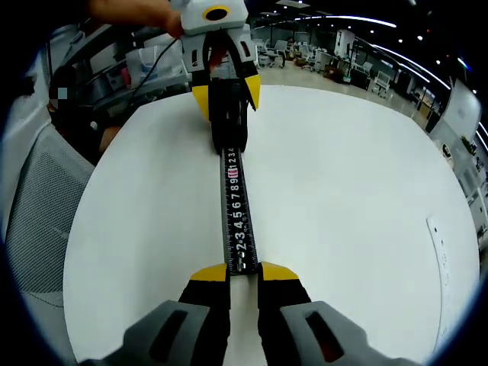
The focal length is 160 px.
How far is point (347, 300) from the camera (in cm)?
10.0
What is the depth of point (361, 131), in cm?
26.2
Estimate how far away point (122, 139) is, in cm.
25.3
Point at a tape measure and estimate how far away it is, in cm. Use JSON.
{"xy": [241, 255], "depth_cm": 11.8}
